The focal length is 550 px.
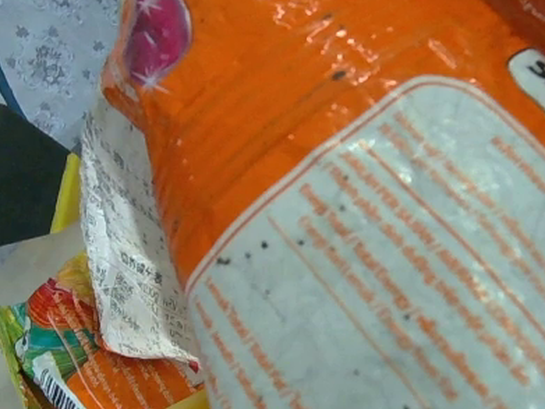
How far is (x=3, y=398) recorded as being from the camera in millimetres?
211

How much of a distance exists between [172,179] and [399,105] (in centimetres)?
2.6

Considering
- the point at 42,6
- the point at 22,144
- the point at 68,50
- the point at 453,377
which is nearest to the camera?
the point at 453,377

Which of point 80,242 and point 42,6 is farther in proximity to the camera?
point 42,6

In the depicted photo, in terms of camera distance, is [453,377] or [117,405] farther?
[117,405]

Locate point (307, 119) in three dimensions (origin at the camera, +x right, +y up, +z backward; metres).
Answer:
(0.004, 0.009, -0.055)

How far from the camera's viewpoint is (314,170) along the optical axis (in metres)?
0.053

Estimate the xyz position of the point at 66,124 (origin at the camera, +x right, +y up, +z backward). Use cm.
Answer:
(-24.4, 9.4, -65.3)

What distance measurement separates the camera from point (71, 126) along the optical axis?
66.0 centimetres

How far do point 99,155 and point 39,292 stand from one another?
0.171 feet

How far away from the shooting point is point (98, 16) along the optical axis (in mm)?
607

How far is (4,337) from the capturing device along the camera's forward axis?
0.416 ft

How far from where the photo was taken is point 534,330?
0.046 metres

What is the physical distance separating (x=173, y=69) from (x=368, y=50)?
22mm

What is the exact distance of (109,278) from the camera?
0.103 m

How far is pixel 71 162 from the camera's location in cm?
23.2

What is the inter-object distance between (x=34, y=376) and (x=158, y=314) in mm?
44

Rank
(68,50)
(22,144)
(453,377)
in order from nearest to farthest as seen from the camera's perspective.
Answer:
(453,377), (22,144), (68,50)

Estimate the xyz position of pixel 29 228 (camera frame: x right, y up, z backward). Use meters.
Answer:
(-0.099, -0.010, -0.224)

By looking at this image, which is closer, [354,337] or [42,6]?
[354,337]

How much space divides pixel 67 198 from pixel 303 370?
8.07 inches

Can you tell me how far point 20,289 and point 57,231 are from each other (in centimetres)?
3.7

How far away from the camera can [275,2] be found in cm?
6.0
